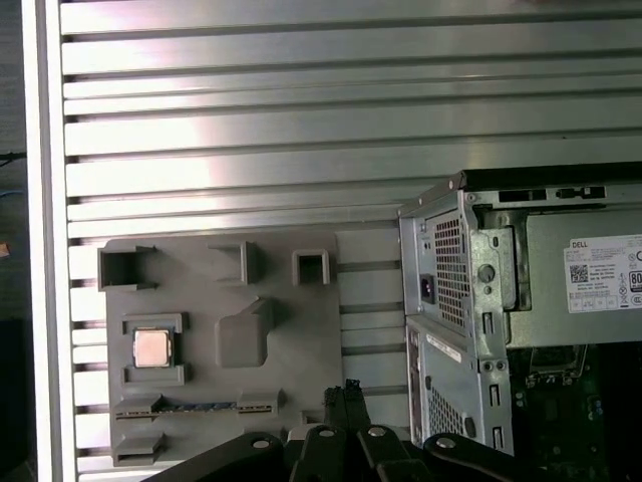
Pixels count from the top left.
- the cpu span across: 1.4 inches
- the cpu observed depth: 14.1 inches
